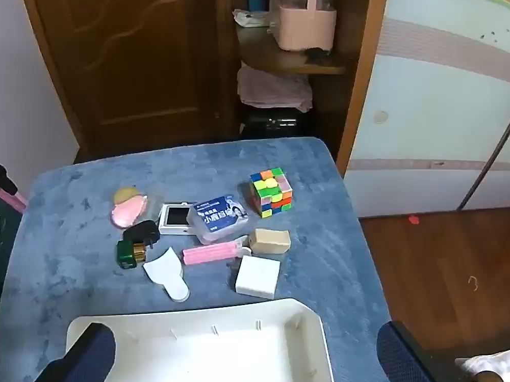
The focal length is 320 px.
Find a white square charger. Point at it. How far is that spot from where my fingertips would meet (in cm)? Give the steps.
Where the fingertips would meet: at (249, 320), depth ≈ 12.9 cm
White square charger: at (256, 277), depth ≈ 43.8 cm
Forward = object depth - fingertip depth = 43.8 - 12.9 = 30.9 cm
Right of the fingertips ≈ 1.2 cm
Down from the fingertips ≈ 2.4 cm
Straight-line distance = sqrt(forward^2 + right^2 + down^2) = sqrt(30.9^2 + 1.2^2 + 2.4^2) = 31.0 cm
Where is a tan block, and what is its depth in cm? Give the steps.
Pixel: (271, 241)
Edges: (249, 241), (290, 241)
Size in pixels = 290 - 249 = 41 px
Actual size ≈ 6.2 cm
Distance = focal length * actual size / size in pixels = 320 * 6.2 / 41 = 48.4 cm
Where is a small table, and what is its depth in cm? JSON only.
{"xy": [64, 231], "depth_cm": 52.2}
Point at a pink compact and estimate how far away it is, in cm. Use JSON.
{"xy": [129, 208], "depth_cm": 51.9}
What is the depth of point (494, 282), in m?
1.13
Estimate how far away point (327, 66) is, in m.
0.79
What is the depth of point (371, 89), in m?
0.79
